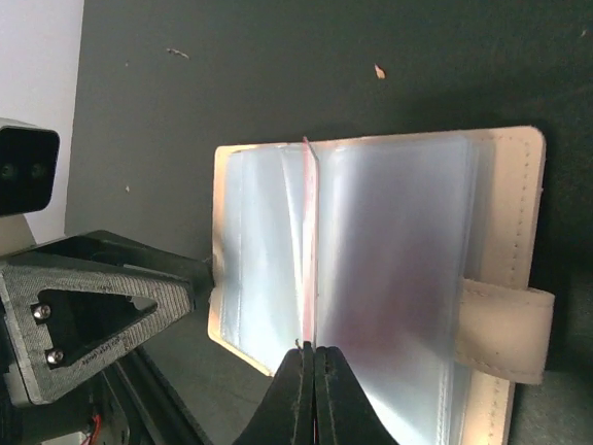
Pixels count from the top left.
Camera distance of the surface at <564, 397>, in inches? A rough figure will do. I'd estimate 4 inches.
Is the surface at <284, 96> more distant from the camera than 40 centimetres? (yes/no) no
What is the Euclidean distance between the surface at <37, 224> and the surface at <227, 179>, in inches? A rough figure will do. I get 20 inches.
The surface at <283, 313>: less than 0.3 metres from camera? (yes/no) yes
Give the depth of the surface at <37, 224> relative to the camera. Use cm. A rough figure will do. Somewhere near 59 centimetres.
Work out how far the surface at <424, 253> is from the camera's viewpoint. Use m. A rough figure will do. Looks like 0.12 metres.
